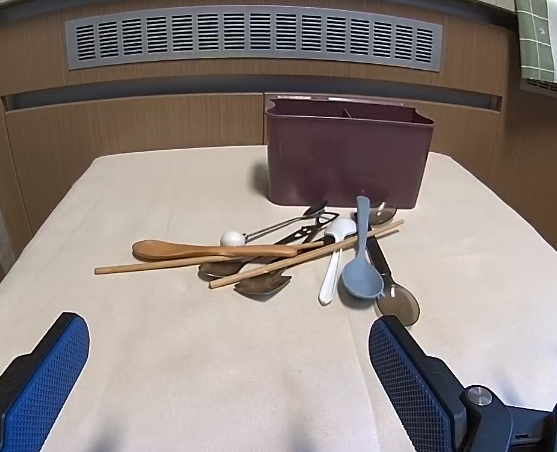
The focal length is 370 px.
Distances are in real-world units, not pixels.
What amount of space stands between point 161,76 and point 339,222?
340 millimetres

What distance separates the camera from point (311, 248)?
342mm

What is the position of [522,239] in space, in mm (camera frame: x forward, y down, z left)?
(374, 18, -295)

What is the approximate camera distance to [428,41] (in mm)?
510

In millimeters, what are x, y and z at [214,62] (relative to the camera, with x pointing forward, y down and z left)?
(497, -237, 88)

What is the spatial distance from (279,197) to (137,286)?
0.629ft

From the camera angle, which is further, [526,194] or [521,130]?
[526,194]

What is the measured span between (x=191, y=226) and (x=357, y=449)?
266 millimetres

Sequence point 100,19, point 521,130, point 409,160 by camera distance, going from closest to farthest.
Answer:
point 409,160, point 100,19, point 521,130

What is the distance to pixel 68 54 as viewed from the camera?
45.5 cm

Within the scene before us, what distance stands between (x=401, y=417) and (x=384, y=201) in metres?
0.350

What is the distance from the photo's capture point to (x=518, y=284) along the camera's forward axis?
30.4cm

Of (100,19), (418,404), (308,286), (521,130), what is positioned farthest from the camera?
(521,130)

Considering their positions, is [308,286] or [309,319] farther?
[308,286]

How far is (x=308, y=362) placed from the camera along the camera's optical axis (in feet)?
0.767

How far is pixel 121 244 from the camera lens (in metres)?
0.337

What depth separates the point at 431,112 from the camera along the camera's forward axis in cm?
57.1

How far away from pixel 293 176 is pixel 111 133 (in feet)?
1.052

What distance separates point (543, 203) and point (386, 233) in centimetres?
60.3

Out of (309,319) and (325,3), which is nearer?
(309,319)

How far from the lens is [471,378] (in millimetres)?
218

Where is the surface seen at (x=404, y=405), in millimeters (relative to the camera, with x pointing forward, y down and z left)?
(88, 48, -35)

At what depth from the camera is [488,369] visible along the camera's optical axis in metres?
0.224
